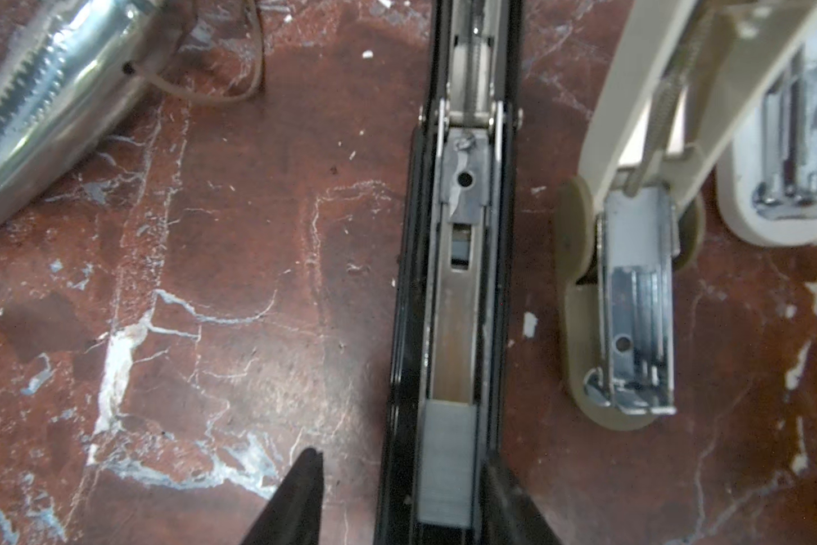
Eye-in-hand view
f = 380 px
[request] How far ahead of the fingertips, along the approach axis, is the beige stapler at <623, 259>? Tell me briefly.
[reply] Around 2.1cm forward.
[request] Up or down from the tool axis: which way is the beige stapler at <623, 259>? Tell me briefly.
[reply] The gripper should go up.
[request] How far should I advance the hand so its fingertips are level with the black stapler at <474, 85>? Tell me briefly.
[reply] Approximately 4.4cm.
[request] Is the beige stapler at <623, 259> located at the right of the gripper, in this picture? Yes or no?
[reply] yes
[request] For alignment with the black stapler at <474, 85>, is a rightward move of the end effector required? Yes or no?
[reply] yes
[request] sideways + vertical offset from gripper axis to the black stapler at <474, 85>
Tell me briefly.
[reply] It's 2.2cm right and 7.9cm up.
